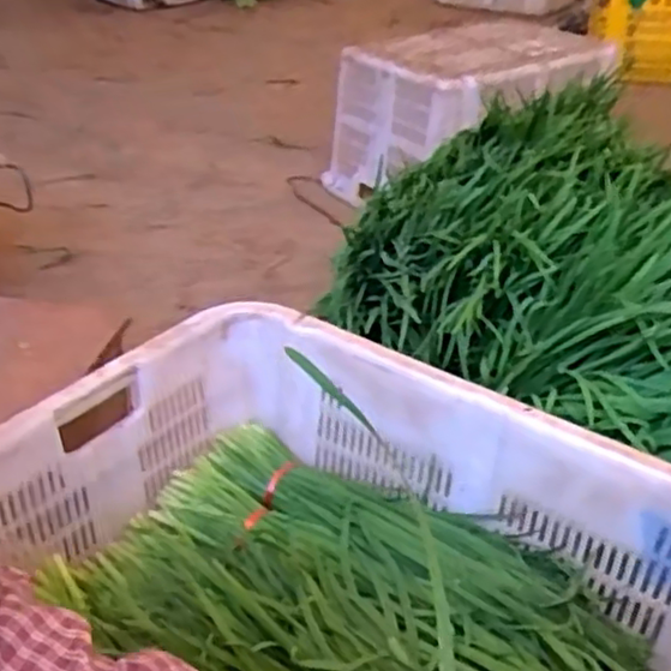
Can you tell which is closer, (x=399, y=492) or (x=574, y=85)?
(x=399, y=492)

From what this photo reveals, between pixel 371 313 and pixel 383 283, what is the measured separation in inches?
2.37

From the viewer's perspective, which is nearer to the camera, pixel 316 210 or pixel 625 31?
pixel 316 210

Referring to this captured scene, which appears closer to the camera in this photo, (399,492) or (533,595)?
(533,595)

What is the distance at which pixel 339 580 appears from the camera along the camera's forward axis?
2.528ft

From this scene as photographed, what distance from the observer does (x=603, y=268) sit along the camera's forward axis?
0.894 metres

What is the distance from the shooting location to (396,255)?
1105 mm

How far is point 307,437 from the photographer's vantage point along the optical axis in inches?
36.93

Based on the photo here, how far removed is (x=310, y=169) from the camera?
204.3 centimetres

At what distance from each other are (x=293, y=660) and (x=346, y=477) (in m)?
0.287

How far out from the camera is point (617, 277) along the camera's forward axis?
2.847 ft

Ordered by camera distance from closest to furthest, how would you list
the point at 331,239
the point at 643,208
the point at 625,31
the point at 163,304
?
1. the point at 643,208
2. the point at 163,304
3. the point at 331,239
4. the point at 625,31

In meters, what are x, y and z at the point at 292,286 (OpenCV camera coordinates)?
(-0.094, -0.107, 1.716)

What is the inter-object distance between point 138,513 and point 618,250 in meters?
0.612

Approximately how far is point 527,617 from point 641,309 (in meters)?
0.324

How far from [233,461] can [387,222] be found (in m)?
0.437

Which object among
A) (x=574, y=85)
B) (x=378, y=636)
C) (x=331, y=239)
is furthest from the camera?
(x=331, y=239)

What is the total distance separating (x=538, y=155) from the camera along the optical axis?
107.0 cm

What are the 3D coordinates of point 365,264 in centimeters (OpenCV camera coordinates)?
(4.2, -10.1, 113.0)

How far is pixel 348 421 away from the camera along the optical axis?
0.908 meters

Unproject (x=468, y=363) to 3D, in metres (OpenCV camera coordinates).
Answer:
(0.174, 0.036, 1.055)

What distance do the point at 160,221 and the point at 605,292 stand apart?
3.939ft

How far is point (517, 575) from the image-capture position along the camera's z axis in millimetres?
772
